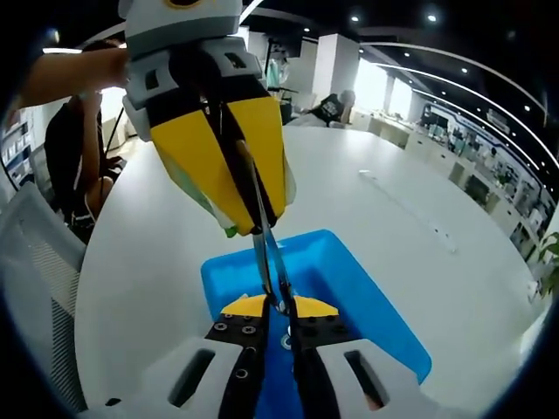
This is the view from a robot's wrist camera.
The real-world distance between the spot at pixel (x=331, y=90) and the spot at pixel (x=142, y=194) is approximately 4083 millimeters.
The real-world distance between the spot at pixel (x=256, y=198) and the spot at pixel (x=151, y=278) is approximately 178 millimeters.
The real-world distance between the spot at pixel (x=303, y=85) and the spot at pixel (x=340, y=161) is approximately 3947 millimeters.
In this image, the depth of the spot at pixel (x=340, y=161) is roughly 465 millimeters.
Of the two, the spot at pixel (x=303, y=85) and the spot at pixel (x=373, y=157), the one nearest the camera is the spot at pixel (x=373, y=157).
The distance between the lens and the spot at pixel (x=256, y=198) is 65 millimeters.
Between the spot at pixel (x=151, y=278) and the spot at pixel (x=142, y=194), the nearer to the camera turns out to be the spot at pixel (x=151, y=278).
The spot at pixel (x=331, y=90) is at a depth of 3157 millimeters.
